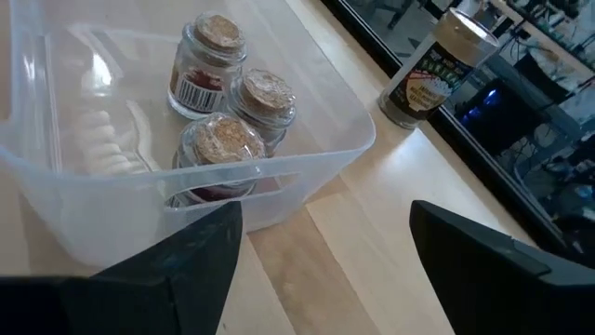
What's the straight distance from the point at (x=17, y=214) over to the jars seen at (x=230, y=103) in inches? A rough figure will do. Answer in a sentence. Measured in 3D, the distance from the point at (x=17, y=214) to the jars seen at (x=230, y=103) is 4 inches.
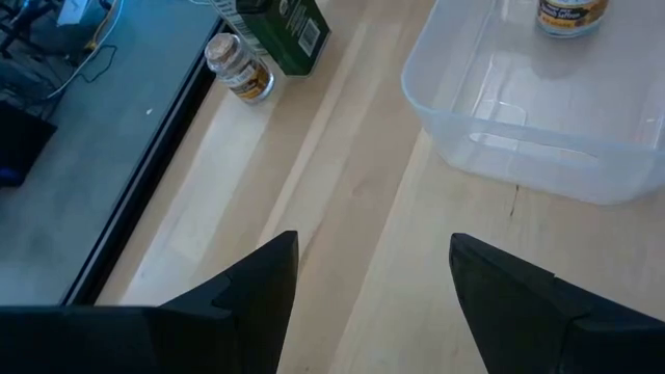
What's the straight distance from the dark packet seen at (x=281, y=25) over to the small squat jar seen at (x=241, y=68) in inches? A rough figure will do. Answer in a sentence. Measured in 3D, the distance from the dark packet seen at (x=281, y=25) to the small squat jar seen at (x=241, y=68) is 2 inches.
